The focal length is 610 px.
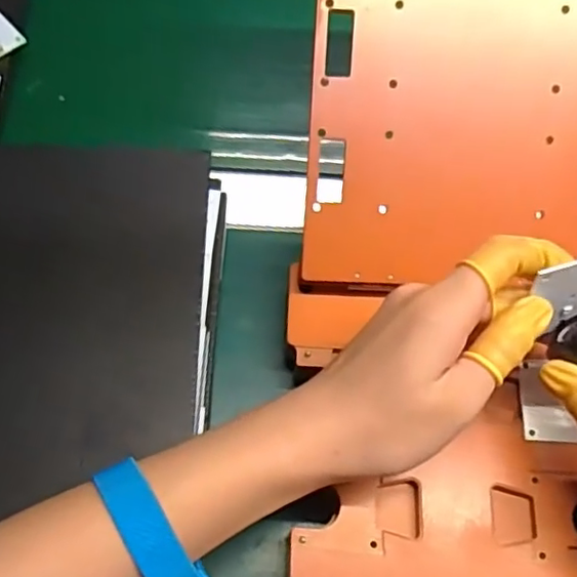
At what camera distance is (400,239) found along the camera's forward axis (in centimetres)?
33.3

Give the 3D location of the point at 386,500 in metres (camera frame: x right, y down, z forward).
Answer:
(0.048, 0.107, 0.296)

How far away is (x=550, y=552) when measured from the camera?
288 millimetres

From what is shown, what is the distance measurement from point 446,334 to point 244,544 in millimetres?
155

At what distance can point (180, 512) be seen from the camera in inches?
8.96

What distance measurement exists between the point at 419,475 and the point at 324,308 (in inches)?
3.99

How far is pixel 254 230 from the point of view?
15.61 inches

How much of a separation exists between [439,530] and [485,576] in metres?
0.029

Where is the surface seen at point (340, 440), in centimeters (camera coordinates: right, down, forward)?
(2.1, 6.4, 24.7)

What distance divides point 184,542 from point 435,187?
0.711 feet

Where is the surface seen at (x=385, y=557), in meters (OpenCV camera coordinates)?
(0.046, 0.130, 0.279)

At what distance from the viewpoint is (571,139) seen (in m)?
0.336

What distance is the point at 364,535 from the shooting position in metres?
0.284

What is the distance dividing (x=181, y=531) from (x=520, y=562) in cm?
16.5

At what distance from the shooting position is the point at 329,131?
329mm

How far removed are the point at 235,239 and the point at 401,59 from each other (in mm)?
132

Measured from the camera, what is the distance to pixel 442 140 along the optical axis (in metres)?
0.334

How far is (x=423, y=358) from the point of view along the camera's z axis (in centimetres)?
24.5
